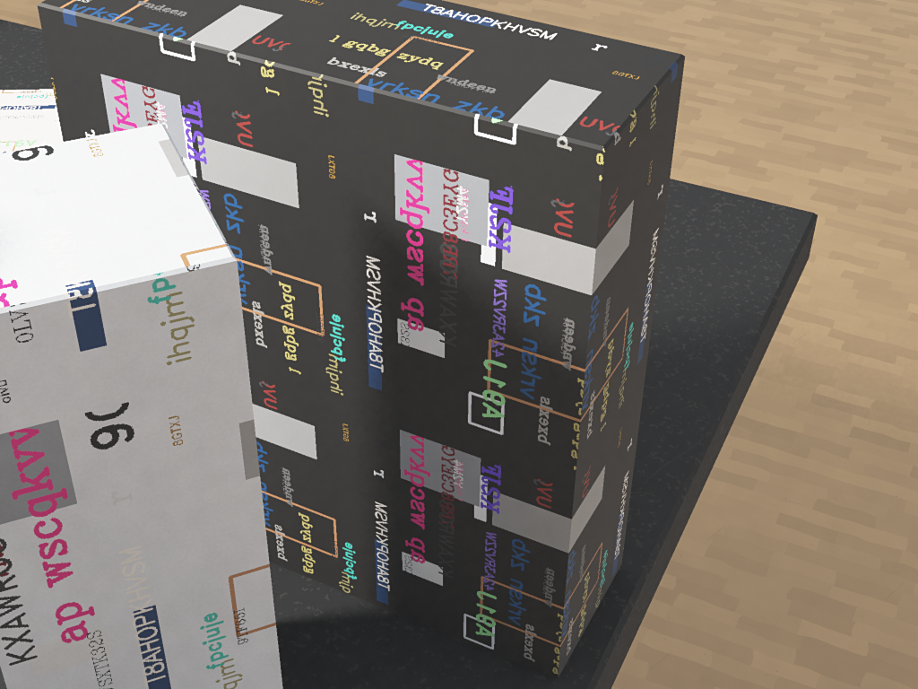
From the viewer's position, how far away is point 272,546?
1.581 ft

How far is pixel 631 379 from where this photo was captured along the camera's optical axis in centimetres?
42.0

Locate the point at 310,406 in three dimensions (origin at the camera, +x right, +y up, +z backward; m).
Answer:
(-0.047, -0.020, -0.429)

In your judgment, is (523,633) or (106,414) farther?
(523,633)

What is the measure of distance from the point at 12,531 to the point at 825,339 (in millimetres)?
1428

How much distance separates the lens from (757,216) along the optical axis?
0.674 m

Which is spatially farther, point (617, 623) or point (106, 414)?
point (617, 623)

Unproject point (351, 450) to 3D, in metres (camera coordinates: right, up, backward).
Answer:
(-0.034, -0.034, -0.432)

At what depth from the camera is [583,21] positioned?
2.330 m

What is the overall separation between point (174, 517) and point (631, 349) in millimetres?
148

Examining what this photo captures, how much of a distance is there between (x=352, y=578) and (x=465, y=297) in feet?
0.461

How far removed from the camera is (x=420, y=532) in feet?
1.440

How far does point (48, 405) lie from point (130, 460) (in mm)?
27

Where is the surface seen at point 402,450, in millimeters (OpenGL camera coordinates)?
(-17, -33, -421)

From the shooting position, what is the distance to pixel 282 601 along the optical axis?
0.474 meters

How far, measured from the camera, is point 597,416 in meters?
0.395

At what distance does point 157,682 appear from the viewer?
0.366m

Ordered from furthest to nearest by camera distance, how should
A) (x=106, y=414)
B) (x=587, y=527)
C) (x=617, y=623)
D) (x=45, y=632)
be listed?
(x=617, y=623)
(x=587, y=527)
(x=45, y=632)
(x=106, y=414)

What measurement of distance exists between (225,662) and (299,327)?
10.1cm

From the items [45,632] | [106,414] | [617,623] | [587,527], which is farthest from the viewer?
[617,623]

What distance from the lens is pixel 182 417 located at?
12.49 inches
